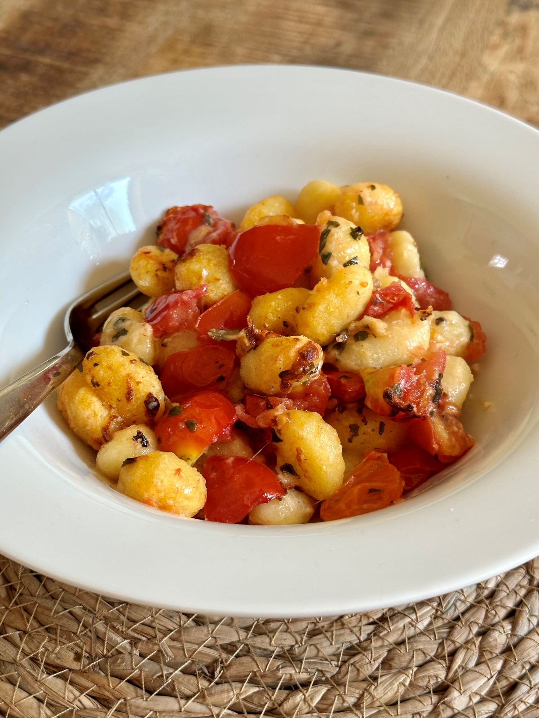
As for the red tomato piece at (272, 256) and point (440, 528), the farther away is the red tomato piece at (272, 256).
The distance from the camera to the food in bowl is 0.35 meters.
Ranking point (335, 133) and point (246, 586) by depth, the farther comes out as point (335, 133).
